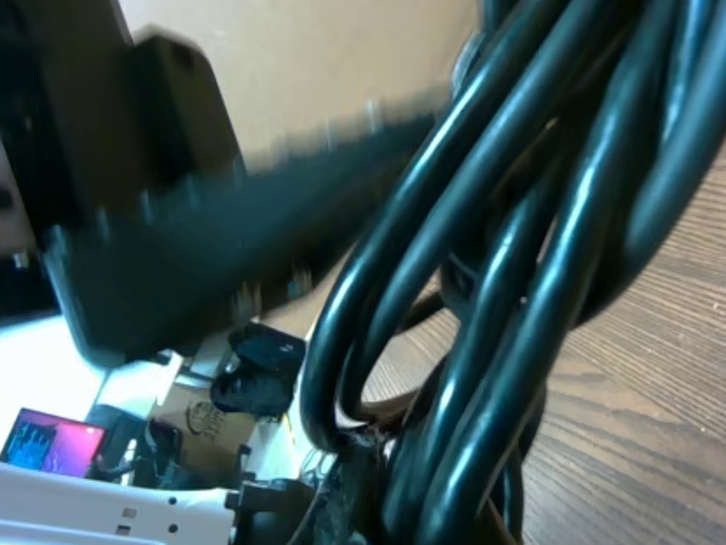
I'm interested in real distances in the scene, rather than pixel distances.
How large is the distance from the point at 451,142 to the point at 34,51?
0.086 metres

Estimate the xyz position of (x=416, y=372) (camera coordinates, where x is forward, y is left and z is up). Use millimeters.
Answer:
(616, -59, -108)

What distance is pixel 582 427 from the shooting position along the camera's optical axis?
1.229 ft

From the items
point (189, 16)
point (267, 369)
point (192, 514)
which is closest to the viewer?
point (192, 514)

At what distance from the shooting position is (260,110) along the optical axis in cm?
89.8

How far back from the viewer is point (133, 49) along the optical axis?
0.134 meters

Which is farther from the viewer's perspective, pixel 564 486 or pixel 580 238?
pixel 564 486

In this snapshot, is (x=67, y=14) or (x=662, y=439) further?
(x=662, y=439)

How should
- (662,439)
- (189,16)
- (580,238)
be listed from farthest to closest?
(189,16) > (662,439) > (580,238)

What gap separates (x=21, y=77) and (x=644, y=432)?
345mm

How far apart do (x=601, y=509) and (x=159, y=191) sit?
0.323 metres

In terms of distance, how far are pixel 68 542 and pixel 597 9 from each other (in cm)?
43.0

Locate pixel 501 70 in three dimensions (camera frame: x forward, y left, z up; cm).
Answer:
(7.2, -1.8, 2.6)

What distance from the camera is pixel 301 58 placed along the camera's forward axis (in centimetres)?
89.4

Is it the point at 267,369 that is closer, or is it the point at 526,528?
the point at 526,528

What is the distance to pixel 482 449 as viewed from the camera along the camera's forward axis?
69mm

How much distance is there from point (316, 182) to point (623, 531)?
1.054 ft

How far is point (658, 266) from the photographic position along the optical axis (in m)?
0.364

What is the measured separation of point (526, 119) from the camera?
0.071 metres

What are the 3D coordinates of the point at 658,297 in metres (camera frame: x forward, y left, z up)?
(0.354, -0.195, -0.017)

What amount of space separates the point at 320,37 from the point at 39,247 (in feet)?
2.830

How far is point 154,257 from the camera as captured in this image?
0.304 feet

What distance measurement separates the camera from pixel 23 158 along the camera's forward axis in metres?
0.113
